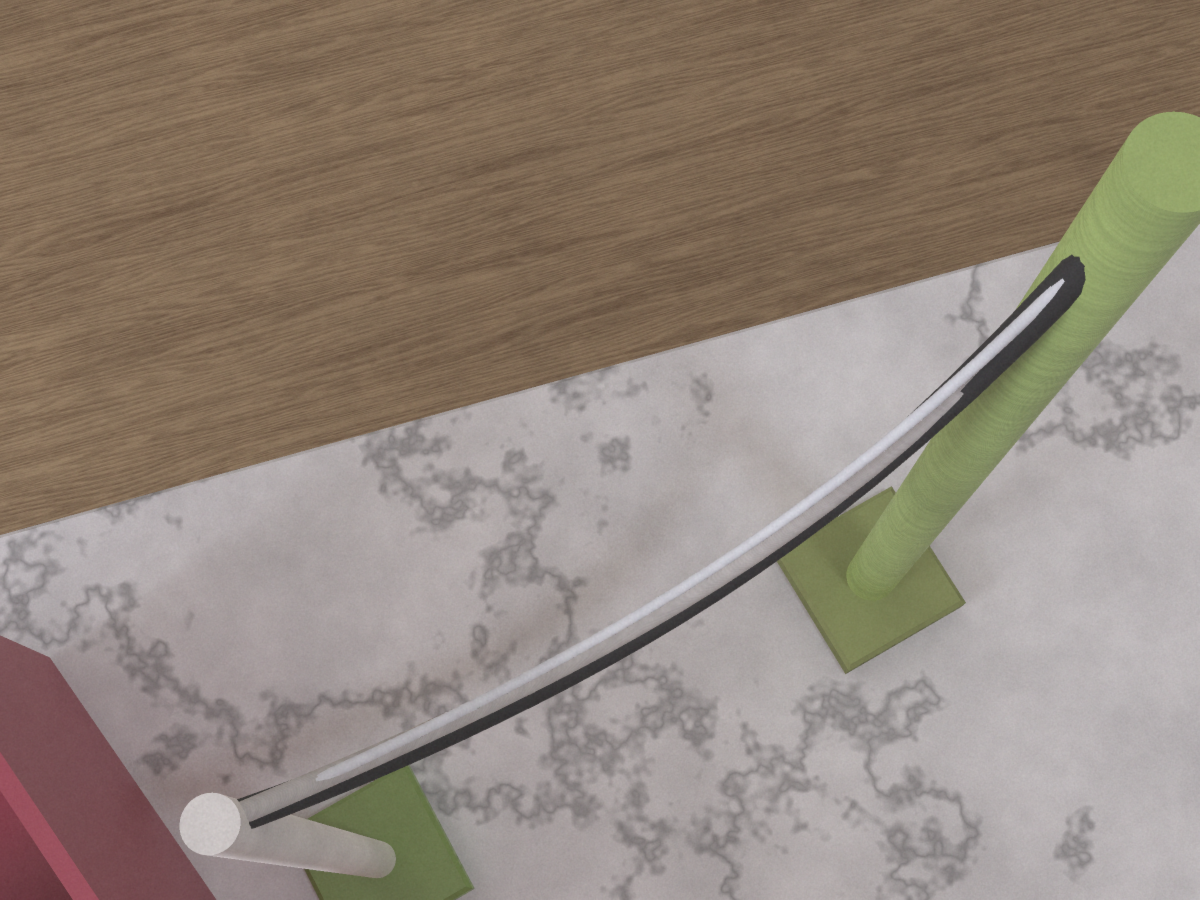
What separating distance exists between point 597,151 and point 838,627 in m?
1.04

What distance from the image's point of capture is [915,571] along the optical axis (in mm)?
737

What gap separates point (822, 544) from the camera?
0.74 meters

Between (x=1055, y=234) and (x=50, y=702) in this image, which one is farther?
(x=1055, y=234)

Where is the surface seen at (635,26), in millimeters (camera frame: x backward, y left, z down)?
(-1728, -37, -444)

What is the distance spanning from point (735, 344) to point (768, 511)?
0.271 feet

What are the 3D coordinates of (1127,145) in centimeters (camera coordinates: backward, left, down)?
(-33.1, -10.6, -6.1)

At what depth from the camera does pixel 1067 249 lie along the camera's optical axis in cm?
37.1

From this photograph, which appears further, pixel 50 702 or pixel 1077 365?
pixel 50 702

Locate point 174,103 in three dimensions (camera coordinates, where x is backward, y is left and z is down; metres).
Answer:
(-1.711, 0.442, -0.360)

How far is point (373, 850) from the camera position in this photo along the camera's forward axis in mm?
644

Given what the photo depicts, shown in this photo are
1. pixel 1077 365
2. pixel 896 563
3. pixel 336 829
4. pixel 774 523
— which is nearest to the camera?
pixel 1077 365

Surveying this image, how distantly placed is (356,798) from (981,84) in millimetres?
1229

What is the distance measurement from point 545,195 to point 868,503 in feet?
3.25

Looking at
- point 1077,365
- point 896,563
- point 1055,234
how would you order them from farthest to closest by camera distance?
point 1055,234 > point 896,563 > point 1077,365

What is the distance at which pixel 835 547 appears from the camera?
2.431 feet

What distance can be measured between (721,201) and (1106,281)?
1326mm

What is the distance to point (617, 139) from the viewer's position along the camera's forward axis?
1.69m

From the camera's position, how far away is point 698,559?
2.479 ft

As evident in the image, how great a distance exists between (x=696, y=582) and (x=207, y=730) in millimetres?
340

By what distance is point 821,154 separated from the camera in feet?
5.53

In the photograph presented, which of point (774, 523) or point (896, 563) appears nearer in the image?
point (774, 523)

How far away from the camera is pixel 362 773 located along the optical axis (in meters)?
0.46
